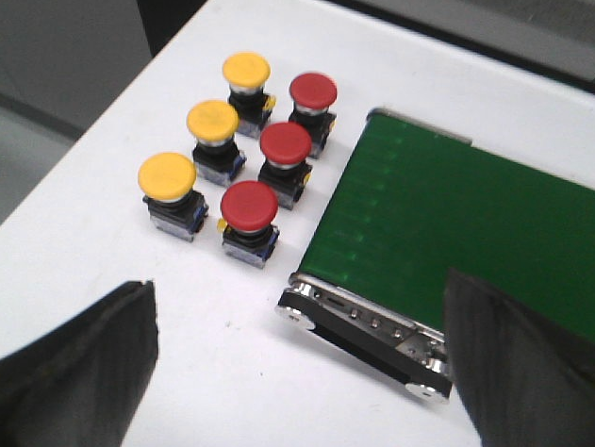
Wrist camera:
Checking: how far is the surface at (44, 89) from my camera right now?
approx. 113.7 centimeters
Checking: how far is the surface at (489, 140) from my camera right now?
approx. 43.8 centimeters
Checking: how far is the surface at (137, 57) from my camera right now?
approx. 84.5 centimeters
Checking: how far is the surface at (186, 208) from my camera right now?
approx. 34.3 centimeters
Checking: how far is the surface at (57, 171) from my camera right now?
approx. 39.6 centimeters
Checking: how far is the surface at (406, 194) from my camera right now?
approx. 32.7 centimeters
